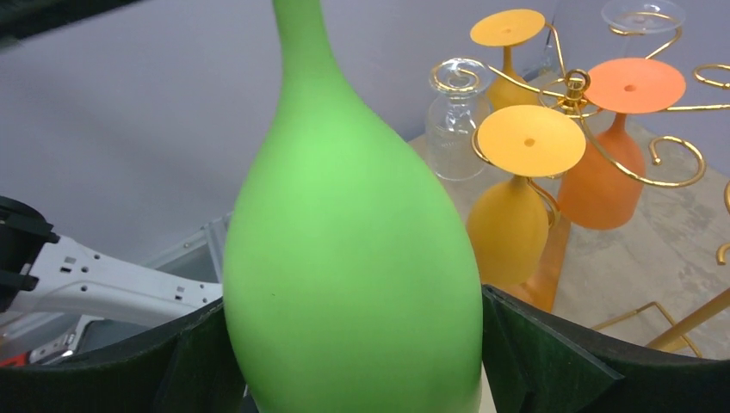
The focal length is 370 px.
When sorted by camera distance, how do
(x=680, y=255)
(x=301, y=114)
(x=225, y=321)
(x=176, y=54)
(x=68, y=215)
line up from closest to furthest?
1. (x=301, y=114)
2. (x=225, y=321)
3. (x=176, y=54)
4. (x=680, y=255)
5. (x=68, y=215)

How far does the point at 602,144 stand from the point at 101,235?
2.476 ft

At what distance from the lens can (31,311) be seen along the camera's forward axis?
324 millimetres

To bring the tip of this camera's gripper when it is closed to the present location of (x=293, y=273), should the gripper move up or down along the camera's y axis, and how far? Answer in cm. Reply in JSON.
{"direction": "up", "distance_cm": 2.2}

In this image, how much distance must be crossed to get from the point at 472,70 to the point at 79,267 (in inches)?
16.11

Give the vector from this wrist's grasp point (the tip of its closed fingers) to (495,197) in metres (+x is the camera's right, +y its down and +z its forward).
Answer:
(0.113, -0.048, 0.189)

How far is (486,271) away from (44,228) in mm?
420

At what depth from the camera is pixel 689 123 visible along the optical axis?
63.3 centimetres

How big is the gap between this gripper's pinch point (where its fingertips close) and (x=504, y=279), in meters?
0.265

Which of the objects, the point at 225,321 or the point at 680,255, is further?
the point at 680,255

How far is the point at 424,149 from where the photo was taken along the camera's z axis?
2.533 feet

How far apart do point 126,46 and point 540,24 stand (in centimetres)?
50.1

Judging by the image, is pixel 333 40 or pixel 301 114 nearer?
pixel 301 114

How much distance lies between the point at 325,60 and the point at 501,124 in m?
0.238

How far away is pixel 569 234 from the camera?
0.599m

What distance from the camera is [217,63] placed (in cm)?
54.4

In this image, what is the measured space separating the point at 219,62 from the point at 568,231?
23.25 inches

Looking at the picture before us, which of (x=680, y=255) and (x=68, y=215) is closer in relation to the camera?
(x=680, y=255)

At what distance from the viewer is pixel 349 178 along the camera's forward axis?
83 millimetres

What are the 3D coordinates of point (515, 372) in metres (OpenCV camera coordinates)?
(0.040, 0.045, 0.102)

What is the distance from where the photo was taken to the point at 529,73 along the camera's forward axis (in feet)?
2.796

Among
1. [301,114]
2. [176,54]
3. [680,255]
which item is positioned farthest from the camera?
[680,255]

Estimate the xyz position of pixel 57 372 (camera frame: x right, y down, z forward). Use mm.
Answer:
(-43, 22, 50)

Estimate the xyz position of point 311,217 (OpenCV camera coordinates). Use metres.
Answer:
(-0.013, 0.001, 0.081)

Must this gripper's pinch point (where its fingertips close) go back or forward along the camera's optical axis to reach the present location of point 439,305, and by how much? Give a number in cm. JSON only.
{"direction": "back", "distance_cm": 5.4}

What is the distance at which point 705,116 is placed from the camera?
1.990 ft

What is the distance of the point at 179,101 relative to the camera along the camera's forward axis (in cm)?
55.5
